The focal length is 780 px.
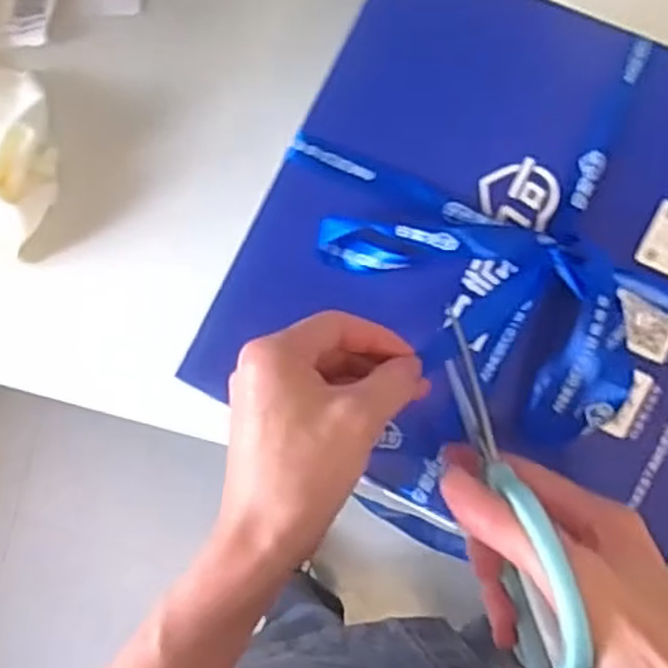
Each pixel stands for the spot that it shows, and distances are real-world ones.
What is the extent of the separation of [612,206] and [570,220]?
2.4cm

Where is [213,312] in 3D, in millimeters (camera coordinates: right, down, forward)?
(-77, -13, 480)

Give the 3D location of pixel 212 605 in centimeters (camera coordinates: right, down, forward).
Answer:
(-5.3, 11.8, 32.5)

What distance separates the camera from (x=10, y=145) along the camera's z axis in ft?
2.010

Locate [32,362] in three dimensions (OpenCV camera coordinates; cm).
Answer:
(-28.6, 2.7, 69.9)

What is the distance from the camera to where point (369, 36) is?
19.75 inches

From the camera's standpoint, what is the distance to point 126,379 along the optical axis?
706 millimetres

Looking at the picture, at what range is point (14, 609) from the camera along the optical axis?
1336 millimetres

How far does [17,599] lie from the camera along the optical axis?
52.52 inches

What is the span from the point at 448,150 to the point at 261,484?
0.824 feet

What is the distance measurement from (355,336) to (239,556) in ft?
0.424

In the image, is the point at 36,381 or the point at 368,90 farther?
the point at 36,381

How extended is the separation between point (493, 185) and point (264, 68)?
315 millimetres

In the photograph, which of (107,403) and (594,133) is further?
(107,403)

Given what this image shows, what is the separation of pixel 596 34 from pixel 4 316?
50.8 cm

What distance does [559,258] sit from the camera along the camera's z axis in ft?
1.510

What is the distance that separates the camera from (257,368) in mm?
363

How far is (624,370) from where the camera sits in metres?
0.431

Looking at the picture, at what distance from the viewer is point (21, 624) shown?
1329mm

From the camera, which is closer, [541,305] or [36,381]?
[541,305]

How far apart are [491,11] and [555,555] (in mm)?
333
